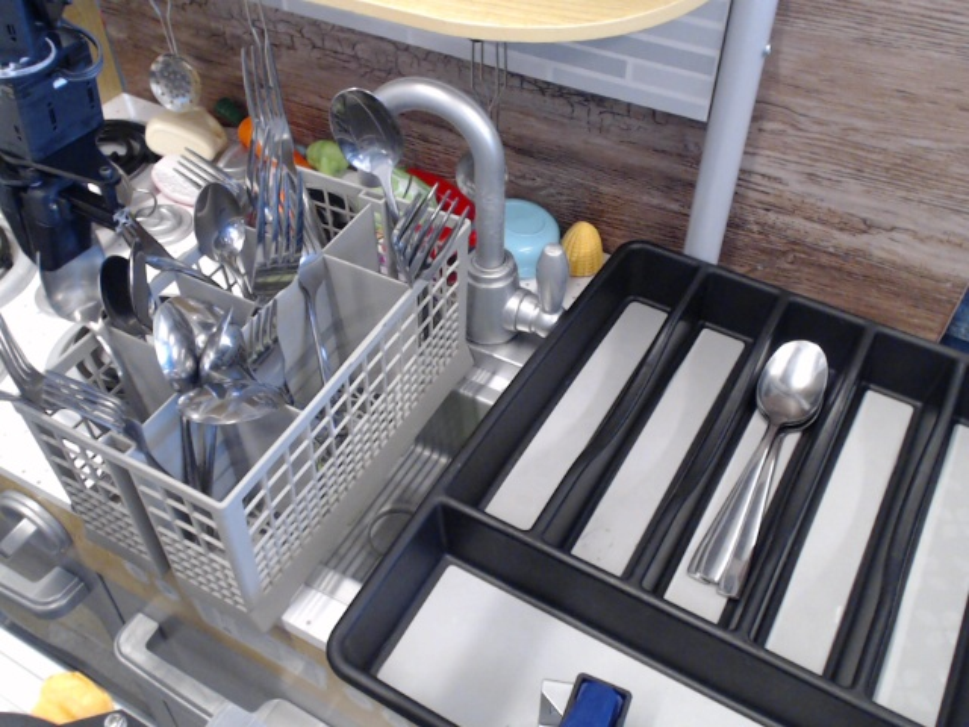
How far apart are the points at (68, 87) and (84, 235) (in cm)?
8.0
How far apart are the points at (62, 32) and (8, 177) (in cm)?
7.3
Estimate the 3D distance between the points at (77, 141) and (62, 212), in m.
0.034
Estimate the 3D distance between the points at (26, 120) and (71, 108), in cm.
2.5
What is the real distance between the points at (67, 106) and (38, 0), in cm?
5.0
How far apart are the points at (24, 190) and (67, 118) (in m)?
0.038
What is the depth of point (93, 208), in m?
0.424
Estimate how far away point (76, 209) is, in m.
0.431
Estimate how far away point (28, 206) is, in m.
0.431
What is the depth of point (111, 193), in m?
0.418
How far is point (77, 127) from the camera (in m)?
0.429
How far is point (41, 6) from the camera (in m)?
0.383
